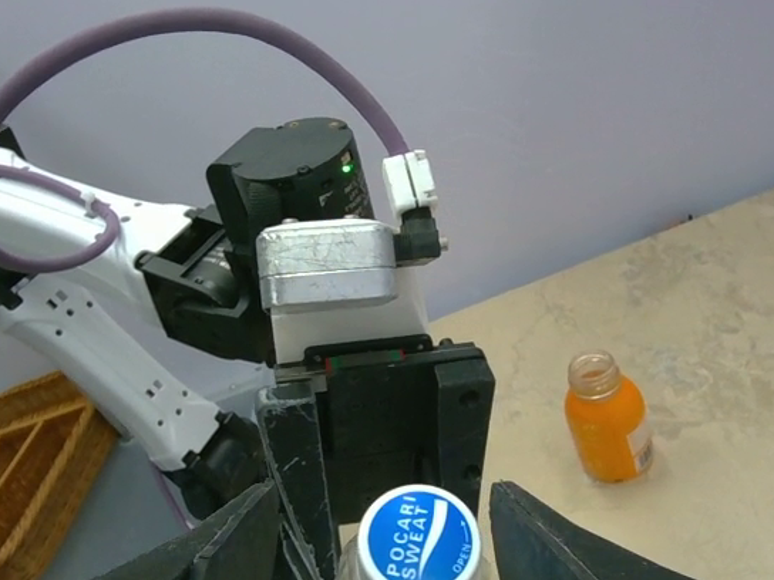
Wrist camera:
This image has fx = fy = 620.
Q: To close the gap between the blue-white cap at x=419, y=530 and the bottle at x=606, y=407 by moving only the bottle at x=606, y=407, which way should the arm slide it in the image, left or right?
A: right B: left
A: B: left
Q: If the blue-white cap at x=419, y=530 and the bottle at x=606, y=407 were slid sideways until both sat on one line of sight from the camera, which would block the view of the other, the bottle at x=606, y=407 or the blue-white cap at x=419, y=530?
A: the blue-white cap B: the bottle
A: A: the blue-white cap
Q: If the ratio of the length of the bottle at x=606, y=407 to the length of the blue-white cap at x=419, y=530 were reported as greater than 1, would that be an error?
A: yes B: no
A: B: no
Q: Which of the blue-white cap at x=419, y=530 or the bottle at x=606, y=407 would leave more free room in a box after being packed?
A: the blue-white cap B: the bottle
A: A: the blue-white cap
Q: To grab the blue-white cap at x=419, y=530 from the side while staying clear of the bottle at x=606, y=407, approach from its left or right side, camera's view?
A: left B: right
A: A: left
